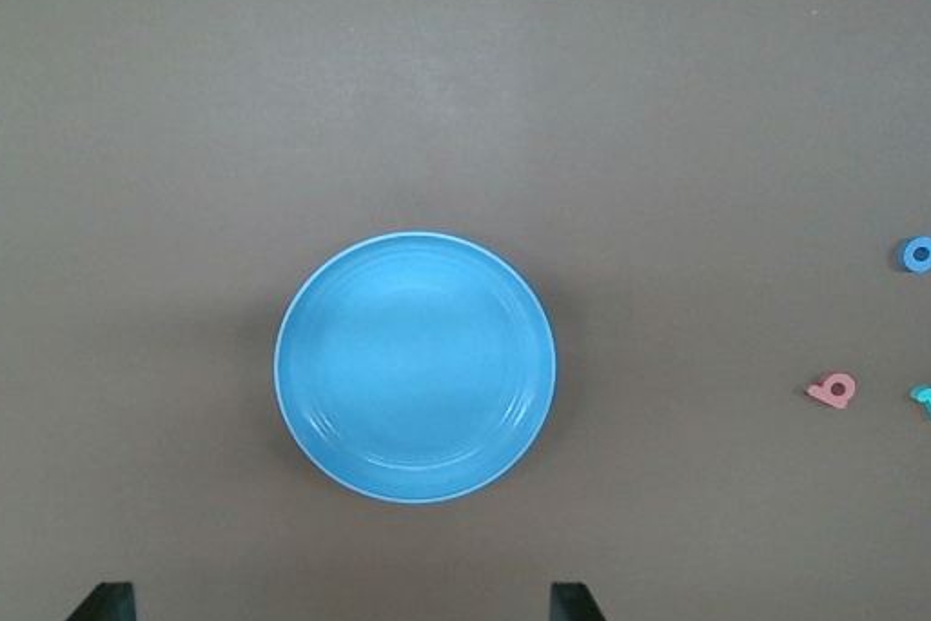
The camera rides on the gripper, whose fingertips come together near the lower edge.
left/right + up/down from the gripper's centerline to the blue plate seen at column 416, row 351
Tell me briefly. 3.0 cm to the right and 1.7 cm up, roughly.
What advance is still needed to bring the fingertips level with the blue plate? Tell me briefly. 35.0 cm ahead.
